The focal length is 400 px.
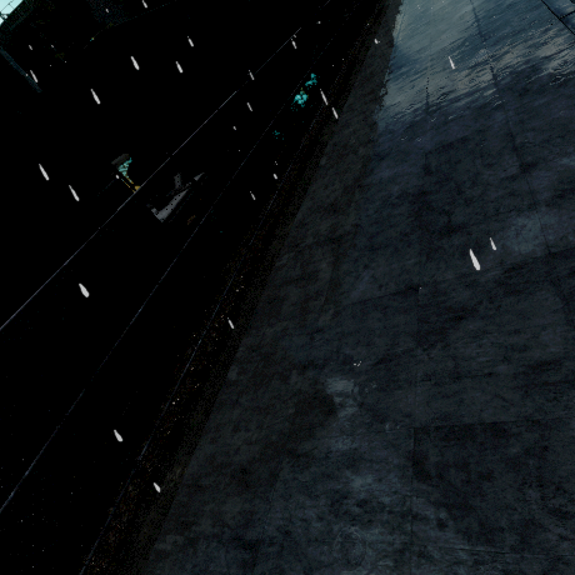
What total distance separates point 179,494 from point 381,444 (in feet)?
7.28

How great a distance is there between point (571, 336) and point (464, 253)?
4.75 feet

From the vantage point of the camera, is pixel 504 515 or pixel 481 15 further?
pixel 481 15

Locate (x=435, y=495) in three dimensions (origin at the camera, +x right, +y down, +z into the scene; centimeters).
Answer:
(101, 138, 277)

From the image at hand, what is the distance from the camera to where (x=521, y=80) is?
19.3 feet

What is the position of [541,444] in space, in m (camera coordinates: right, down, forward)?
(1.63, 0.99, 2.57)

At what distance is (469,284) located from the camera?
3781 millimetres

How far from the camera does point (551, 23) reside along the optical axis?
667 cm

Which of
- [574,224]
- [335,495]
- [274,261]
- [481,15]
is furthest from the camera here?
[481,15]

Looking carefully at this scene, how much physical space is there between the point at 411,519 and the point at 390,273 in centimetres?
253

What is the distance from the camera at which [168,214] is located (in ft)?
23.4

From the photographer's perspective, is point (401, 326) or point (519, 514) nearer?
point (519, 514)

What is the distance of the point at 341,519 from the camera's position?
10.1ft

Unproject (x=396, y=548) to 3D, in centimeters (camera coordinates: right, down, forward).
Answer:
(72, 166, 272)

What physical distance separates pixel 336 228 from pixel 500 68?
4337mm

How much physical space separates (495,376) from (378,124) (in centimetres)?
669

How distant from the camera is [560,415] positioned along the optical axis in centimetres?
260

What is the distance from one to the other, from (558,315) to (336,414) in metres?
2.02

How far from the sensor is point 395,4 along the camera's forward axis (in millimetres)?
18662

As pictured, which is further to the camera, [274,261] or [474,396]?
[274,261]

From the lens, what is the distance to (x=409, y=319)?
13.0ft

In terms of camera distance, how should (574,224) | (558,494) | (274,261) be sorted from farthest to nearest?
(274,261) > (574,224) > (558,494)

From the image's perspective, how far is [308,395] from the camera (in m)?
4.10
